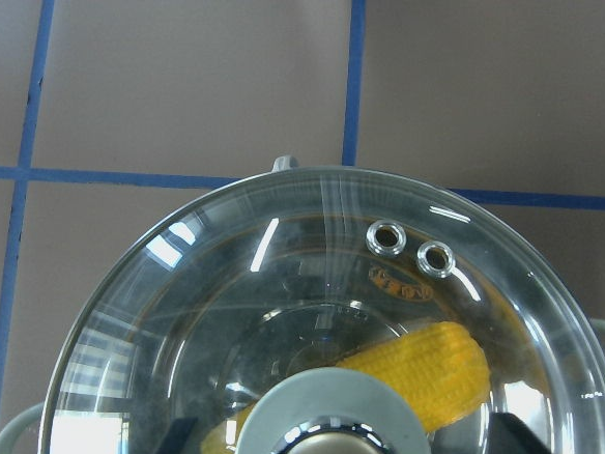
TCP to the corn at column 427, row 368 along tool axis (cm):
8
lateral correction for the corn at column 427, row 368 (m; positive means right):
0.05
